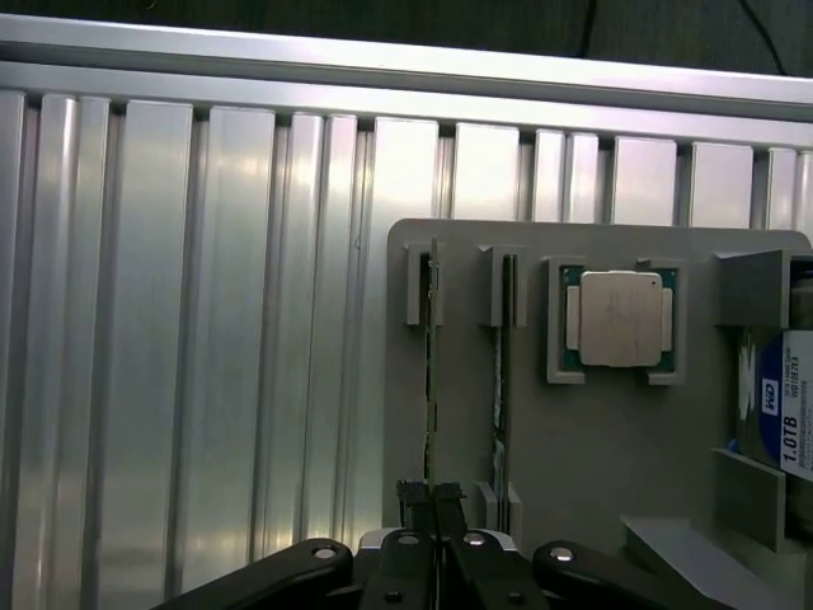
(1) Quick check: width of the square silver-lidded processor in mm? Reply in plain English.
Solution: Probably around 39 mm.
(2) What is the distance between the camera and the square silver-lidded processor in mm? Reply in plain English.
Solution: Somewhere near 225 mm.
